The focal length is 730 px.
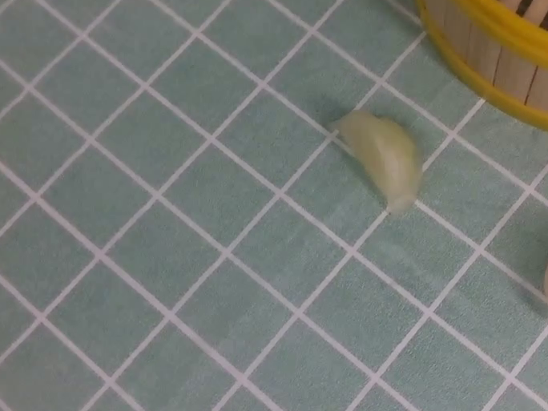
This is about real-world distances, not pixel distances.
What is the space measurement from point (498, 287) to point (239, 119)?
16.0cm

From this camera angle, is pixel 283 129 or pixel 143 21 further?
pixel 143 21

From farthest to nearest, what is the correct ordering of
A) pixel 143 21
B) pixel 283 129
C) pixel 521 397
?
pixel 143 21 > pixel 283 129 > pixel 521 397

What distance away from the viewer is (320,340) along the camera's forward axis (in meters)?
0.344

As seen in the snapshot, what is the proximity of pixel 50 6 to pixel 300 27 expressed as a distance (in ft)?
0.473

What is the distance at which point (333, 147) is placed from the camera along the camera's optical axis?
0.377m

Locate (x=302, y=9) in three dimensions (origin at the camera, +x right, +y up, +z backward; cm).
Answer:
(1.6, 10.8, -40.8)

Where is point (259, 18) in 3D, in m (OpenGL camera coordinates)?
(-0.007, 0.102, -0.411)

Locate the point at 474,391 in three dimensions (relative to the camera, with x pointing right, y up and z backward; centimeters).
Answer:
(9.2, -8.6, -32.3)

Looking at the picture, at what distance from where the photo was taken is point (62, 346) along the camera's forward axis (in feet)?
1.203

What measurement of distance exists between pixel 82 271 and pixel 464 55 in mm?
219

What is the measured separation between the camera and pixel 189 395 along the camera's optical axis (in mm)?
346

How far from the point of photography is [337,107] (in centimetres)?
38.4

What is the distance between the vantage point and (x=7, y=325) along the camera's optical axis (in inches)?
14.78

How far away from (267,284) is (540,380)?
5.42 inches

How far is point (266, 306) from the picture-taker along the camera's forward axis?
35.4 cm

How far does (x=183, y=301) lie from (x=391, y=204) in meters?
0.113

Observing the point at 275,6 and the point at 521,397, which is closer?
the point at 521,397

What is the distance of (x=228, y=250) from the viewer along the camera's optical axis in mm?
368

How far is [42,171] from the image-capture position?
0.402 m

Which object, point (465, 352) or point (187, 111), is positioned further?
point (187, 111)

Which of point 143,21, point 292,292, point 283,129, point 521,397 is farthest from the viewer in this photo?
point 143,21

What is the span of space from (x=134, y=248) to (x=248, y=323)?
72mm
